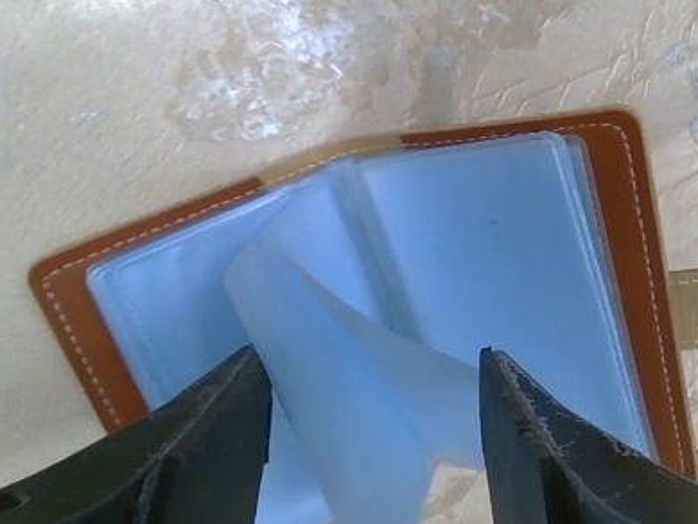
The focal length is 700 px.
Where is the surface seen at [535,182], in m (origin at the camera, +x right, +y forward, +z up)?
(0.040, 0.148, 0.017)

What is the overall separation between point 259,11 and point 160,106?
3.3 cm

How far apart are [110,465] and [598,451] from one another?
0.060 meters

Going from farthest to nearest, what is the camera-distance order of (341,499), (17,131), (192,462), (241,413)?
(341,499) > (17,131) > (241,413) > (192,462)

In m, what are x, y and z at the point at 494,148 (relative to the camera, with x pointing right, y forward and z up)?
(0.032, 0.153, 0.025)

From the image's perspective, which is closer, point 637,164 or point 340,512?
point 637,164

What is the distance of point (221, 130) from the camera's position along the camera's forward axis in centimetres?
17.4

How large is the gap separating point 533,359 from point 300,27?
10.0 centimetres

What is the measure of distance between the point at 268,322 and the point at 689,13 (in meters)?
0.161

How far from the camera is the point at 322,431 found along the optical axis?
187 millimetres

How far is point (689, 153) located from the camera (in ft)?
0.731

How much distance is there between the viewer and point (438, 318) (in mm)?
187

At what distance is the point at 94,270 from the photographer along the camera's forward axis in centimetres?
16.9

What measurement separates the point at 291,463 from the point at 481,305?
67mm

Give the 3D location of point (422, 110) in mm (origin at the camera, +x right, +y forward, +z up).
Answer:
(20, 189, 41)

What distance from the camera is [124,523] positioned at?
0.238ft

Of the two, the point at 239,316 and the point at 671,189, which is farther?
the point at 671,189

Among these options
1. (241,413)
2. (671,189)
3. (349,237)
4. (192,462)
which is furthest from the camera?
(671,189)

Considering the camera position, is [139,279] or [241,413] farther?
[139,279]

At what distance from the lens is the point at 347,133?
0.603ft

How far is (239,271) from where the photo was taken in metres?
0.174

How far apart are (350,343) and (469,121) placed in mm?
70

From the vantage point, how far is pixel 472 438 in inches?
8.41
